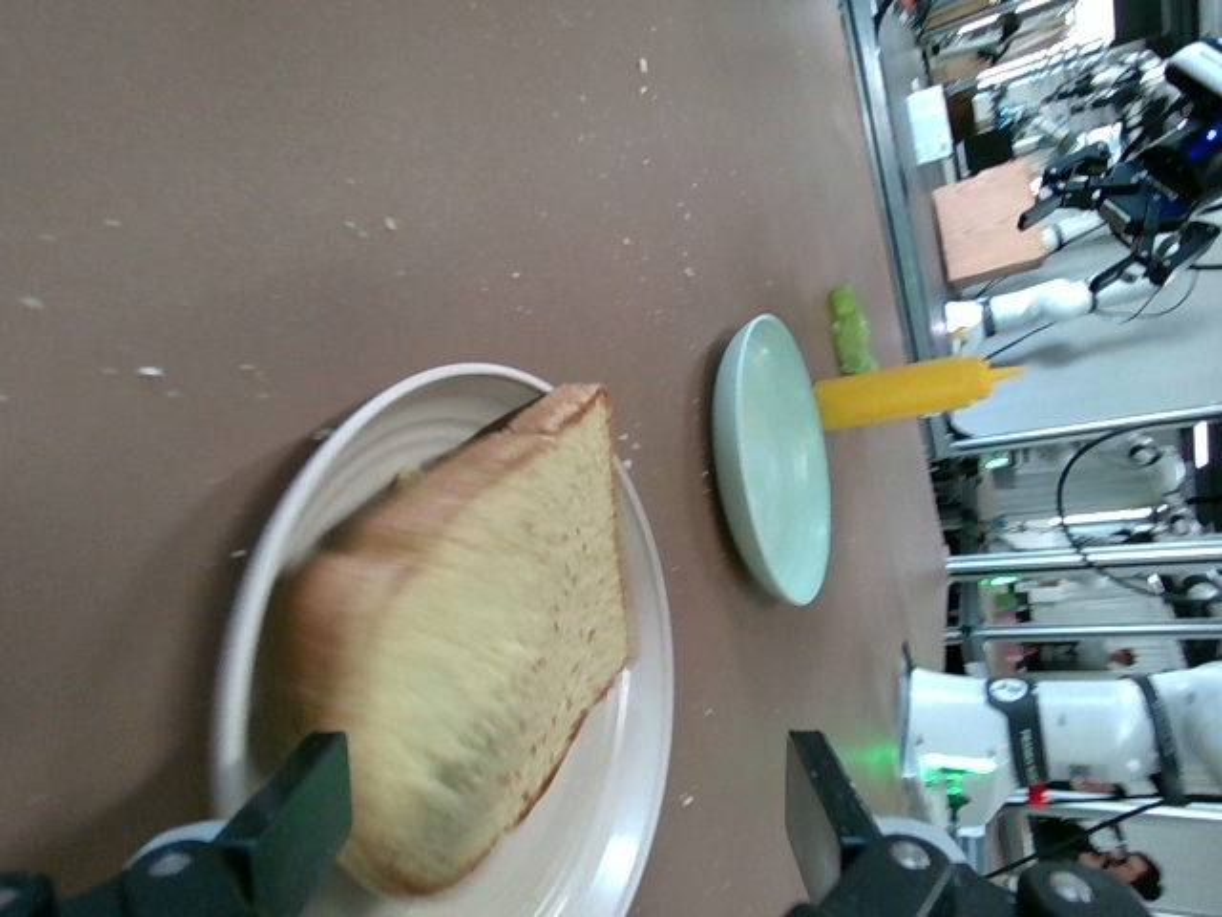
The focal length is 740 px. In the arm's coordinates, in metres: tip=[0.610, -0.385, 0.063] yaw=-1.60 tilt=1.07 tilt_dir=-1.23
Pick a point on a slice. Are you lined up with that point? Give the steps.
Slice: pixel (451, 631)
Spot straight below the gripper: (418, 736)
Offset right in the picture ≈ 0.007 m
Offset up in the picture ≈ 0.026 m
Picture right, in the arm's axes = (cos(yaw), sin(yaw)) = (cos(-1.60), sin(-1.60)) = (-0.029, -1.000)
Picture up, in the arm's axes = (-sin(yaw), cos(yaw)) = (1.000, -0.029)
Move = offset right × picture right + offset up × picture up = 0.007 × (-0.029, -1.000) + 0.026 × (1.000, -0.029) = (0.026, -0.008) m
New position = tip + move = (0.610, -0.385) + (0.026, -0.008) = (0.636, -0.393) m
Distance to move = √(0.026² + (-0.008)²) = 0.027 m
Lined up (within 0.02 m)? 0.027 ≥ 0.02, so no
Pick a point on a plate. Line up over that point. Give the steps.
Plate: pixel (569, 860)
Spot straight below the gripper: (418, 736)
Offset right in the picture ≈ 0.097 m
Offset up in the picture ≈ -0.053 m
Picture right, in the arm's axes = (cos(yaw), sin(yaw)) = (cos(-1.60), sin(-1.60)) = (-0.029, -1.000)
Picture up, in the arm's axes = (-sin(yaw), cos(yaw)) = (1.000, -0.029)
Move = offset right × picture right + offset up × picture up = 0.097 × (-0.029, -1.000) + (-0.053) × (1.000, -0.029) = (-0.056, -0.095) m
New position = tip + move = (0.610, -0.385) + (-0.056, -0.095) = (0.554, -0.480) m
Distance to move = √((-0.056)² + (-0.095)²) = 0.110 m
Lined up to begin with (within 0.02 m)? 0.110 ≥ 0.02, so no
